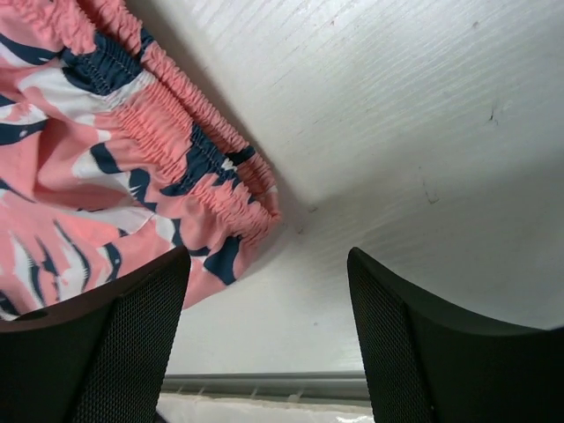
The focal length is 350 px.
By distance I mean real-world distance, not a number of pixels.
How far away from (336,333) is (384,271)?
0.331 feet

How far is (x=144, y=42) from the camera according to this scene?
5.57 inches

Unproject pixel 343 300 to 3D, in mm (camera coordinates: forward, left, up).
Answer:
(182, -32, -45)

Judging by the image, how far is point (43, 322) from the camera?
0.068 metres

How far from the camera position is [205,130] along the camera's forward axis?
0.154 m

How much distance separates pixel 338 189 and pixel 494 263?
0.219 ft

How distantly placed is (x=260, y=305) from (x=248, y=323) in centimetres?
2.8

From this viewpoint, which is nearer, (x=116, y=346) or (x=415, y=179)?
(x=116, y=346)

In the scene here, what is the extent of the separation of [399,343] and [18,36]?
19.1cm

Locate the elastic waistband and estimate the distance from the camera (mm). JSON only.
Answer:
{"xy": [226, 191], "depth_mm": 155}

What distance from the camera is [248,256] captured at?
0.575 ft

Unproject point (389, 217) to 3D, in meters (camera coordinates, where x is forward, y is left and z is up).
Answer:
(0.142, -0.044, -0.001)

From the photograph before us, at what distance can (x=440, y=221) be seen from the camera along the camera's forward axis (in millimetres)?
133

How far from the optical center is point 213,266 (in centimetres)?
17.7

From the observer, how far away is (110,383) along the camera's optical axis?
0.081 meters

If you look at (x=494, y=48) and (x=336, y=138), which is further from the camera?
(x=336, y=138)

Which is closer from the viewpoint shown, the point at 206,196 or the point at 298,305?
the point at 206,196

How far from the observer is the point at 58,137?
0.186 meters
